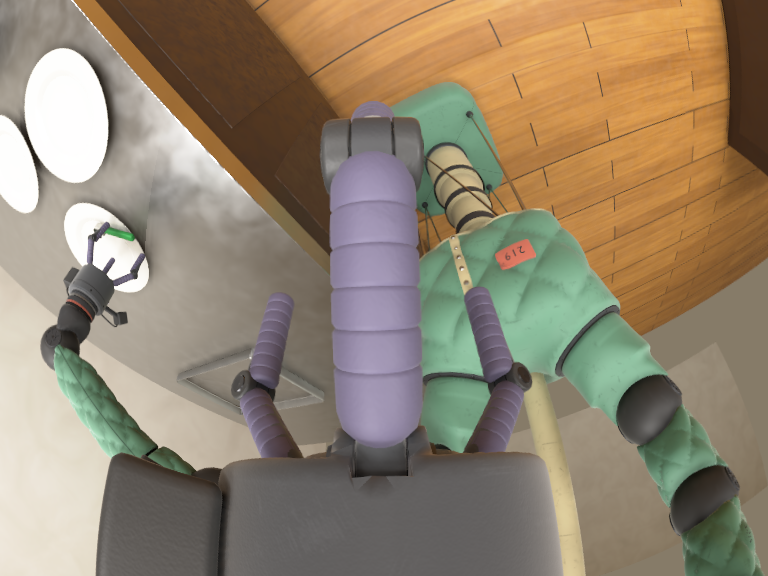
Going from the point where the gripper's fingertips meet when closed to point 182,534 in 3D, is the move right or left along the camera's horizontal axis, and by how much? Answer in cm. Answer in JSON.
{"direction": "left", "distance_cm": 3.0}

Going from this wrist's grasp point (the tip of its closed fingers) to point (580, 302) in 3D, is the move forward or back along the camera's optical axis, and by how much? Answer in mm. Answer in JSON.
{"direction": "forward", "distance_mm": 270}

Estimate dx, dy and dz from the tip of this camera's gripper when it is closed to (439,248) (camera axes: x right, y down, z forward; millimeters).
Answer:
(115, -64, 476)

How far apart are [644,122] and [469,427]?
181.3 cm

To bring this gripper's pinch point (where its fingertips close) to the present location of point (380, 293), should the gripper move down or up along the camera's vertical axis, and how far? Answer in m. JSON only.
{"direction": "down", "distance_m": 0.016}

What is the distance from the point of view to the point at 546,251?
456 mm

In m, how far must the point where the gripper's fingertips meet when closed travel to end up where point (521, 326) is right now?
0.378

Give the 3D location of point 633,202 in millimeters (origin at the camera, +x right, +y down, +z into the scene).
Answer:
(1598, -548, 1447)

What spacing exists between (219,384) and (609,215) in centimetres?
224.8

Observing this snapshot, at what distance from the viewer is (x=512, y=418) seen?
0.099 metres

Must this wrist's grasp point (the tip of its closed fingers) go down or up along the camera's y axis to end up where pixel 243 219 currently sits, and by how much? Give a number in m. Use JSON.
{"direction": "up", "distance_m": 0.099}

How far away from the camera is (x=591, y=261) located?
1829 mm

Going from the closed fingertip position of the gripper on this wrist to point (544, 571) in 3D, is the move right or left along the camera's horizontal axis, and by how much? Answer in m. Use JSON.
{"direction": "right", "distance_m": 0.029}

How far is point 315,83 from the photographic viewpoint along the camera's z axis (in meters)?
1.039

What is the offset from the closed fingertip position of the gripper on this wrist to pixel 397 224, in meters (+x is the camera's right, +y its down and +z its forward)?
(0.005, 0.007, -0.090)

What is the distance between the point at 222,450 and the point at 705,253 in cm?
469.7

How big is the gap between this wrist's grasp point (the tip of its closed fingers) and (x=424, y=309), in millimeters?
413

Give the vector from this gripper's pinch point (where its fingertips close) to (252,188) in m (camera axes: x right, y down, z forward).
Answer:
(-0.211, -0.146, 0.316)

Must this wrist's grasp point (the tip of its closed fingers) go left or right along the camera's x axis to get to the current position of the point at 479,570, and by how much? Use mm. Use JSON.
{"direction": "right", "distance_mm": 16}

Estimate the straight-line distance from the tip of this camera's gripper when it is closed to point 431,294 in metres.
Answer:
0.422
